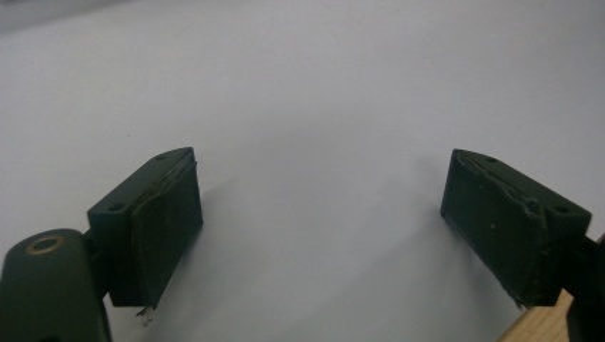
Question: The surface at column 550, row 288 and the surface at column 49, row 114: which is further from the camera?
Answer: surface at column 49, row 114

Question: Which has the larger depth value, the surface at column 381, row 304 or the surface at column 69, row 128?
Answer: surface at column 69, row 128

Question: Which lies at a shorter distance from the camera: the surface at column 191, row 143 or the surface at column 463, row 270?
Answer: surface at column 463, row 270

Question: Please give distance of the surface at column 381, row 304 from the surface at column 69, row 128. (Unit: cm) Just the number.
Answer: 13.1

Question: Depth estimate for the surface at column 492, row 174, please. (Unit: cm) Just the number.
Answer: 7.1

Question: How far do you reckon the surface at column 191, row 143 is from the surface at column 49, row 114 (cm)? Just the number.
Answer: 6.2

